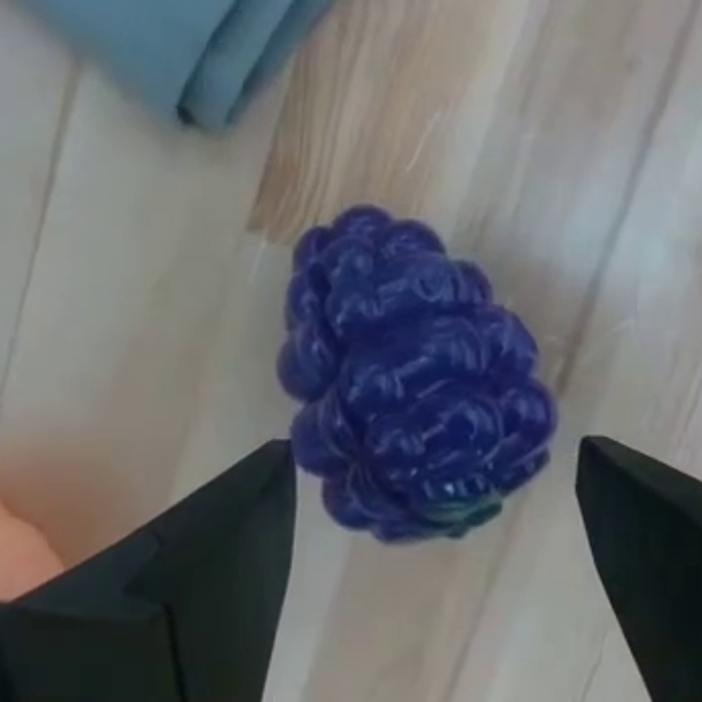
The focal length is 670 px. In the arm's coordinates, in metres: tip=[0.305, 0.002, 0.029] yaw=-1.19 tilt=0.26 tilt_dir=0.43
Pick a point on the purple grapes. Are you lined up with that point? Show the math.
Purple grapes: at (415, 376)
Going straight down, the gripper lands at: (439, 461)
Error right in the image: about -0.004 m
Error up in the image: about 0.014 m
Image right, in the arm's axes = (cos(yaw), sin(yaw)) = (cos(-1.19), sin(-1.19)) = (0.372, -0.928)
Image up, in the arm's axes = (-sin(yaw), cos(yaw)) = (0.928, 0.372)
Move = error right * image right + error up * image up = -0.004 * (0.372, -0.928) + 0.014 * (0.928, 0.372) = (0.012, 0.009) m
New position = tip + move = (0.305, 0.002) + (0.012, 0.009) = (0.317, 0.011) m
Distance to move = sqrt(0.012^2 + 0.009^2) = 0.015 m
Lined up (within 0.02 m)? 0.015 < 0.02, so yes
